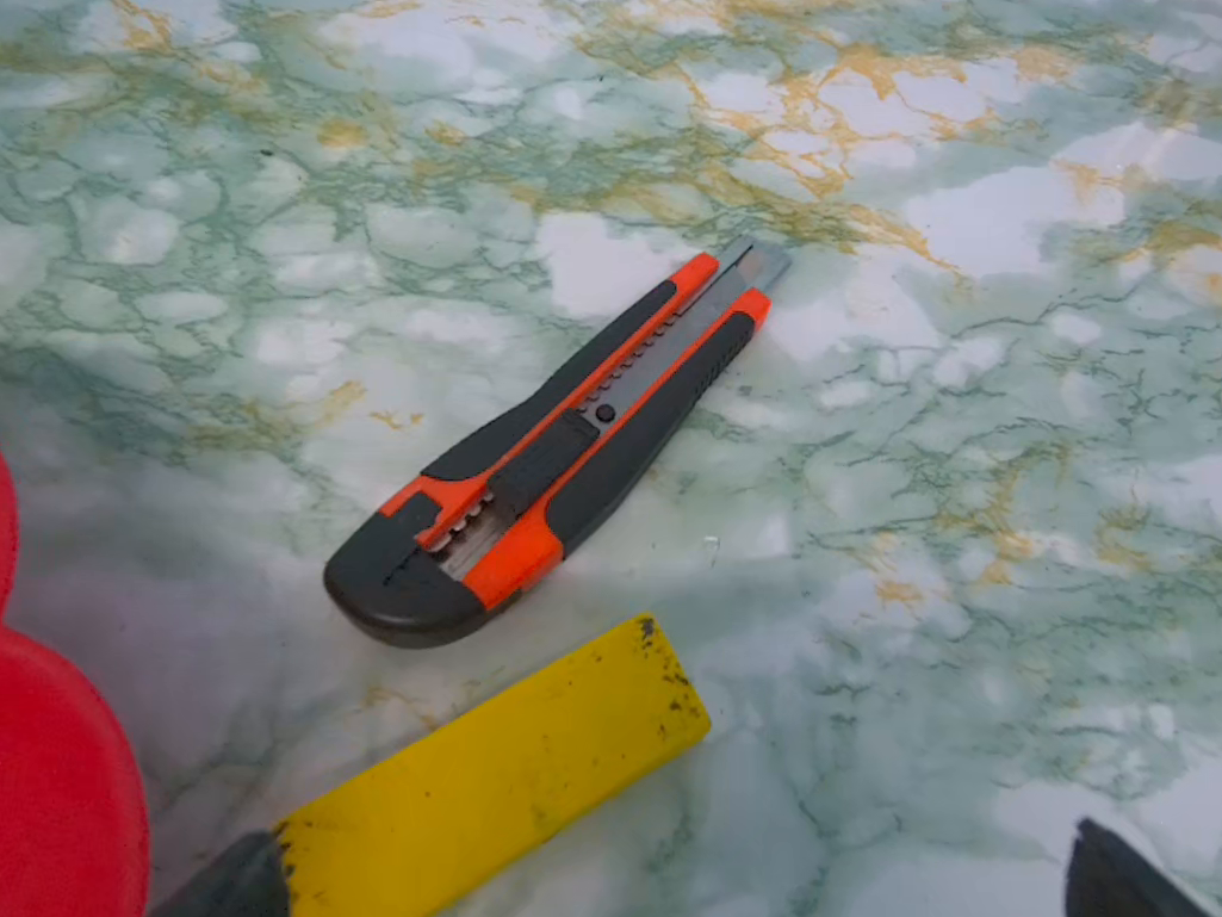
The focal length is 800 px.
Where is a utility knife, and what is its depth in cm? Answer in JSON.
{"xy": [557, 452], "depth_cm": 20.4}
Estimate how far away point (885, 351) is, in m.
0.258
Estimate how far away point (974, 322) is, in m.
0.269
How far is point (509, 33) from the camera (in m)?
0.312
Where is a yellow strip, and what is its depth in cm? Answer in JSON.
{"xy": [494, 794], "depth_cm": 16.8}
